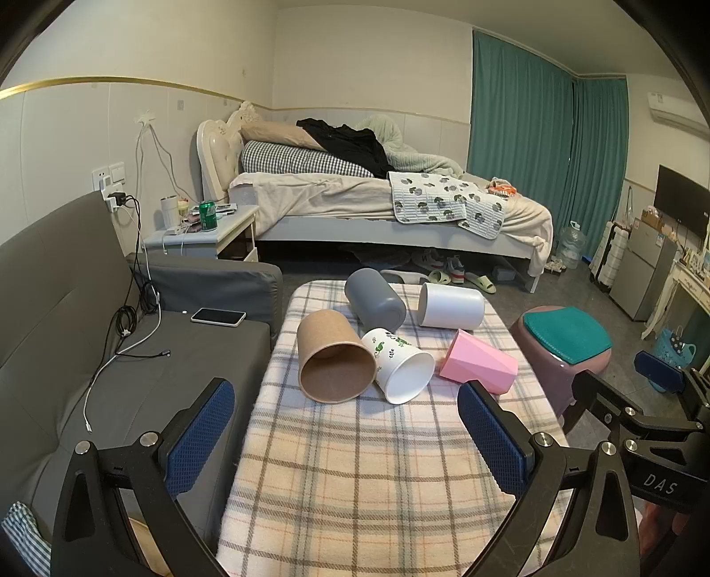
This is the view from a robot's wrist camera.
(1) Tell me: is the phone closer to or farther from the camera than the plain white cup located at <451, 306>?
Solution: farther
(2) Would moving the phone left or right bring it to the horizontal centre of the image?
Solution: right
(3) To end up at the plain white cup located at <451, 306>, should the brown paper cup located at <333, 362> be nudged left or right?
Solution: right
